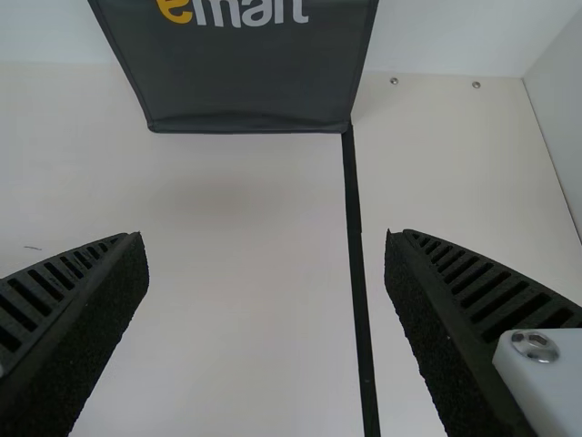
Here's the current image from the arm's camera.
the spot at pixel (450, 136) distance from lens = 55 cm
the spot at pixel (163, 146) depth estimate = 52 cm
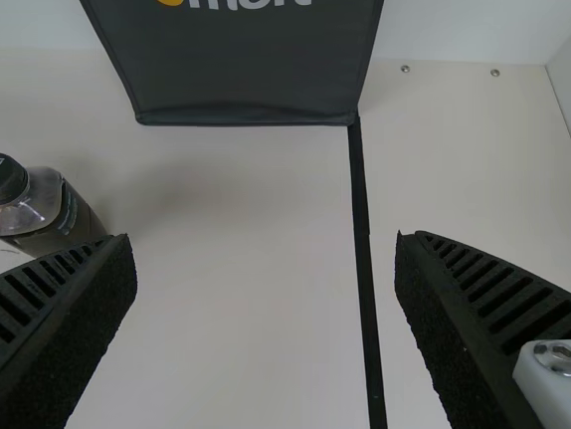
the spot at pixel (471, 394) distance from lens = 7 cm
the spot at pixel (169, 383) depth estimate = 39 cm
